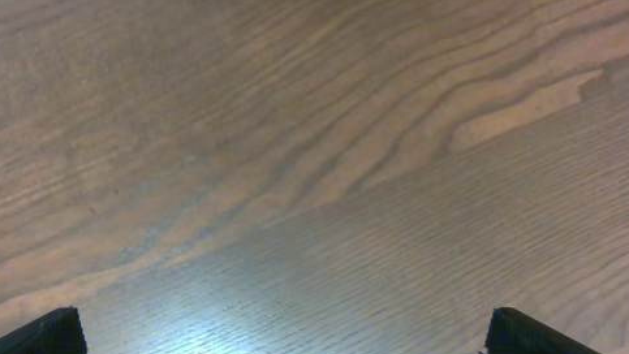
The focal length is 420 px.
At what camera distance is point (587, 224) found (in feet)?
1.05

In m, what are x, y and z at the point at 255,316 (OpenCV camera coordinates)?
(-0.042, 0.101, 0.300)

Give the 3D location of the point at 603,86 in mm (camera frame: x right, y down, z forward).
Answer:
(207, -65, 320)

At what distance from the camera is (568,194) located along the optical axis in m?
0.32

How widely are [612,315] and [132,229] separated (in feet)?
1.17

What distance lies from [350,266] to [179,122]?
6.27 inches

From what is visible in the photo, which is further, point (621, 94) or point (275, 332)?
point (621, 94)

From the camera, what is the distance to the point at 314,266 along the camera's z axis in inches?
11.93

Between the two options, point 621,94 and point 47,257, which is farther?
point 621,94

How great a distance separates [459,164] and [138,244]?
236mm

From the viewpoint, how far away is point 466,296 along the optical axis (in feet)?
1.03

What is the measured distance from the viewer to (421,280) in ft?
1.02

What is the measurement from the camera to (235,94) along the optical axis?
0.972 feet

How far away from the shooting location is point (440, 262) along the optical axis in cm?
31.1

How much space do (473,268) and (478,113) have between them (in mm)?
112

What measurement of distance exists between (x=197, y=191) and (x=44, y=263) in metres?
0.12

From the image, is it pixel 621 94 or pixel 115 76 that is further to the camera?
pixel 621 94

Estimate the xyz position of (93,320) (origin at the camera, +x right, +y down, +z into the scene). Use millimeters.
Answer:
(-159, 104, 289)

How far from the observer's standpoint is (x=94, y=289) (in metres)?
0.29

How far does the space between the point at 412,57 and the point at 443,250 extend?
14.0 centimetres

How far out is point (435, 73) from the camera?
1.014 feet
